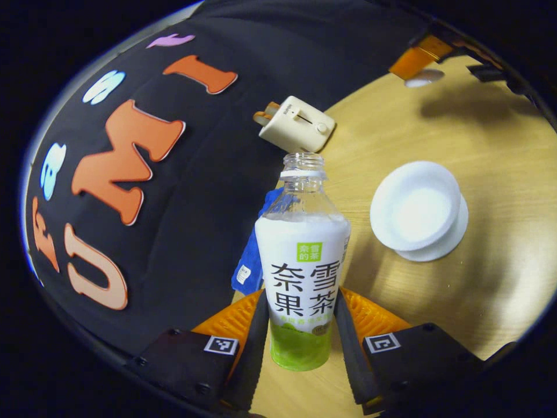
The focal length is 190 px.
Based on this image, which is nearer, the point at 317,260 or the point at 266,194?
the point at 317,260

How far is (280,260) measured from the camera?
0.310 feet

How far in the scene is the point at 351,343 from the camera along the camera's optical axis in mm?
64

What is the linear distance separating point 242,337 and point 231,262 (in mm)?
529

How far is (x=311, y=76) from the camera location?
0.595 metres

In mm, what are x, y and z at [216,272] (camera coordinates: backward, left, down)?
(-546, 207, 231)

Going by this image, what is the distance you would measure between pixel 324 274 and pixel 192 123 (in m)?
0.600

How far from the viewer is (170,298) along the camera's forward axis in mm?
468

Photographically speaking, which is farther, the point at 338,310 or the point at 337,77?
the point at 337,77

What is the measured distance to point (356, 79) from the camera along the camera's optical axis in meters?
0.580

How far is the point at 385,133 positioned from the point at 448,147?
15.2 cm

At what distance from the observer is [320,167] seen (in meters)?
0.106

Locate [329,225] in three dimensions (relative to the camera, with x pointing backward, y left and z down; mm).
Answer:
(-91, -26, 10)

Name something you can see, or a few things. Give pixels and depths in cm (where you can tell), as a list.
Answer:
- toaster (295, 124): 38.5 cm
- blue cloth (251, 261): 48.2 cm
- water bottle (303, 261)
- white teacup (416, 203)
- table (506, 191)

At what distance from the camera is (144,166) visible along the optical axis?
16.73 inches

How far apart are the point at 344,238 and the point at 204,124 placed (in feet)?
1.935

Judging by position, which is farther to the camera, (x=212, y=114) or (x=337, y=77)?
(x=337, y=77)

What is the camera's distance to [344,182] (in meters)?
0.339
